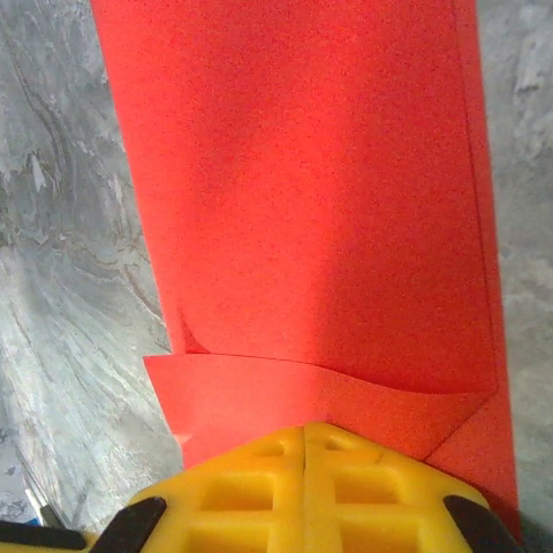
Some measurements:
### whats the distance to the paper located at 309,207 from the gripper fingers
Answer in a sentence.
Distance from the claw tips to the paper located at 309,207 is estimated at 4.9 centimeters.

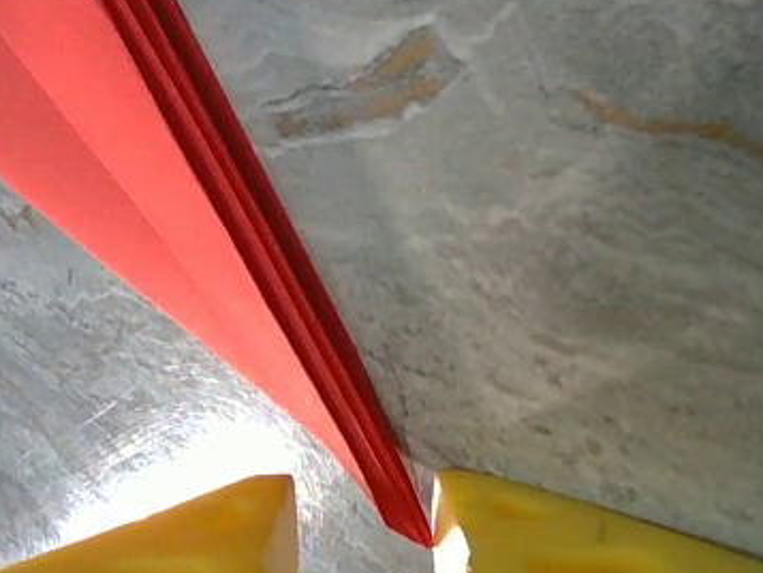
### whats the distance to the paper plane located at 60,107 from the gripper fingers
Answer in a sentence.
Distance from the claw tips to the paper plane located at 60,107 is estimated at 6.3 centimeters.

